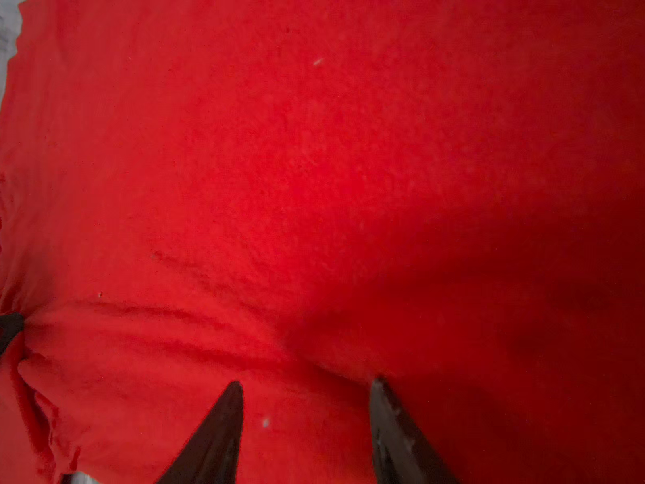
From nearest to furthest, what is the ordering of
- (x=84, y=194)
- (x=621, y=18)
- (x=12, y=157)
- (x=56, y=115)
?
(x=621, y=18)
(x=84, y=194)
(x=56, y=115)
(x=12, y=157)

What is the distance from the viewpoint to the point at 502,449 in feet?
0.27

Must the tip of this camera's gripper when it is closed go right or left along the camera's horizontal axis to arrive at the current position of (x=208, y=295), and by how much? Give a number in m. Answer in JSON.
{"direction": "left", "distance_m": 0.050}

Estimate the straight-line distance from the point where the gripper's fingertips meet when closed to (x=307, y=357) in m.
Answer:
0.02

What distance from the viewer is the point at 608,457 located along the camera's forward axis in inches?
2.87

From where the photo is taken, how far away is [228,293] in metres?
0.13

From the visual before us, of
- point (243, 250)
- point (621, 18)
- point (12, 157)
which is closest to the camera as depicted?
point (621, 18)

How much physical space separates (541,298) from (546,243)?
14mm

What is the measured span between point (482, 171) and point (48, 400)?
333 mm

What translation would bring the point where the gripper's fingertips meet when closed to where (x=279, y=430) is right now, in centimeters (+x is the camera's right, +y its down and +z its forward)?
(-1.1, 2.3, 1.8)

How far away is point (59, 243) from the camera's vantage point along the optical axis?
23.0 cm

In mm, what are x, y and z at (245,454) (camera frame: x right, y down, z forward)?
(-34, 87, 118)

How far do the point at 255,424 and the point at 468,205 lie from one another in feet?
0.38

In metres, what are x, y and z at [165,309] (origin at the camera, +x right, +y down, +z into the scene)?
(-0.089, 0.036, 0.149)

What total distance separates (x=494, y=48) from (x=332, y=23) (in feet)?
0.20

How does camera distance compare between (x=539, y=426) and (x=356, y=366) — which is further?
(x=356, y=366)

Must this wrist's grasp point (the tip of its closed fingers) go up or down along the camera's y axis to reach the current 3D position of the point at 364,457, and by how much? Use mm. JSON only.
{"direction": "down", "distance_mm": 21}

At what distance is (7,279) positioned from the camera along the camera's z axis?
299 millimetres

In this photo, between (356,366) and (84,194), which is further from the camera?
(84,194)

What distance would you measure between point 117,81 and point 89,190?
8.3 centimetres

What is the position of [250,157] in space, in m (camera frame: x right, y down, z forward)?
(-0.035, -0.038, 0.129)

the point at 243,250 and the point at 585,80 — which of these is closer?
the point at 585,80

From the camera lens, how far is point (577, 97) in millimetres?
76

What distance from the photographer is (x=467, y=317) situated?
8.8 centimetres

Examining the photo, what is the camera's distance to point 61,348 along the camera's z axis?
0.21 m

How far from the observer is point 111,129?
19.9 cm

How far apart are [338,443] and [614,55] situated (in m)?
0.14
